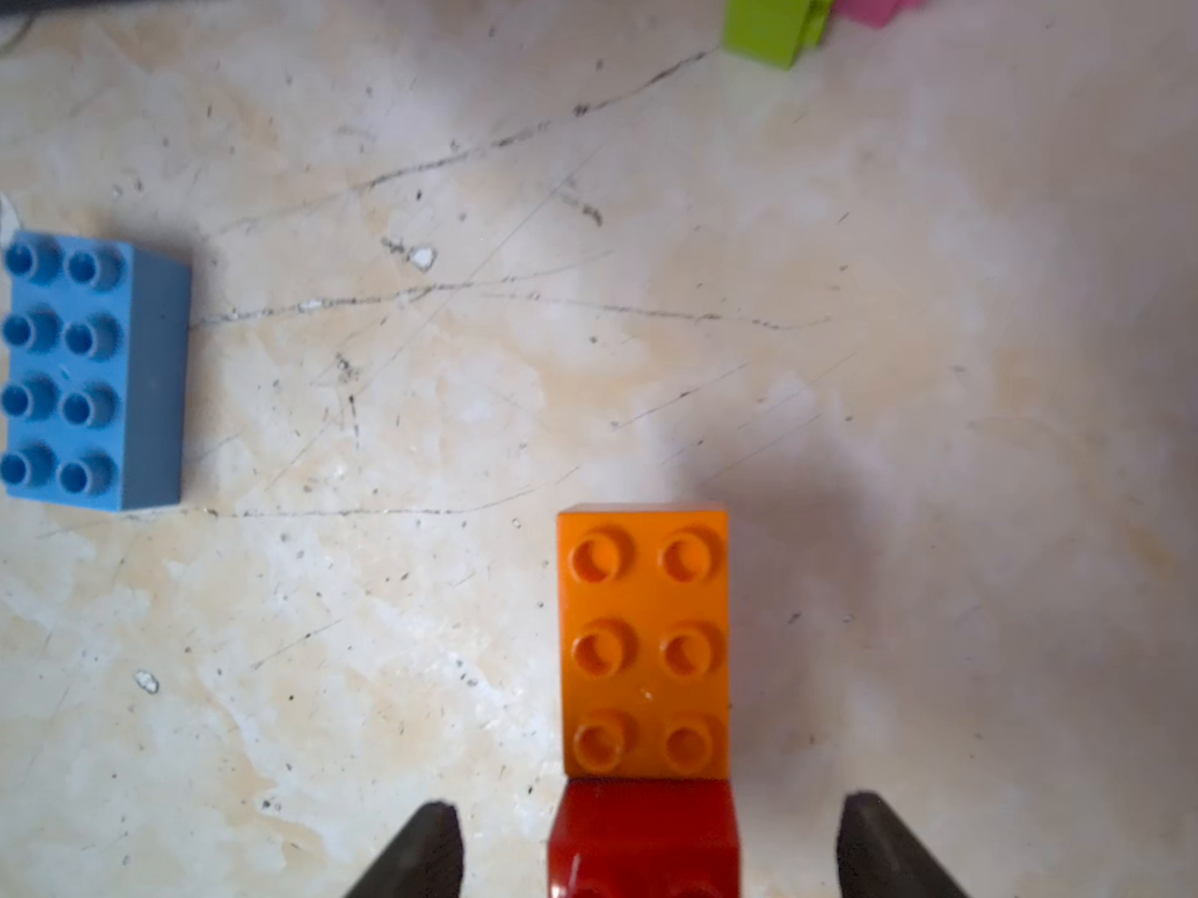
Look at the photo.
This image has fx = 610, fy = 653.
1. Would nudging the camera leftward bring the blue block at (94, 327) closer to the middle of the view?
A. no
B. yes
B
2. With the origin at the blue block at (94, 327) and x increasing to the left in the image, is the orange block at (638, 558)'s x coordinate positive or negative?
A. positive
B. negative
B
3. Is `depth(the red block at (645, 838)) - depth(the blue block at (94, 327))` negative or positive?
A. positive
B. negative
B
